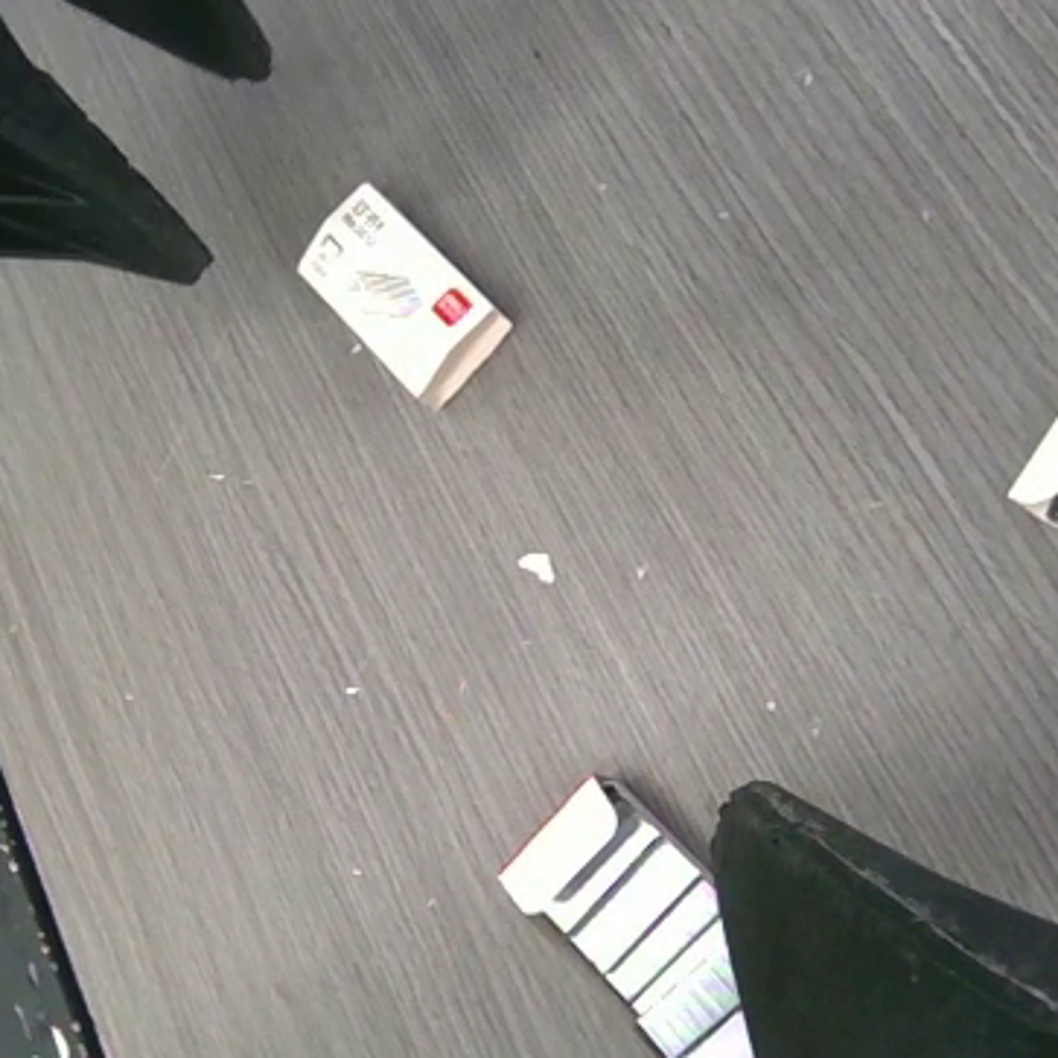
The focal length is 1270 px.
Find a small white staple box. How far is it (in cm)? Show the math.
Pixel: (426, 322)
Edge pixels: (326, 226), (475, 369)
Apparent size = √((475 − 326)² + (369 − 226)²) = 207 px
True size ≈ 5.7 cm
Distance from the camera = focal length × true size / apparent size = 1270 × 5.7 / 207 = 35.0 cm
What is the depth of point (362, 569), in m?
0.348
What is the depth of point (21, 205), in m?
0.289
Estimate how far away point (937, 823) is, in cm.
27.6
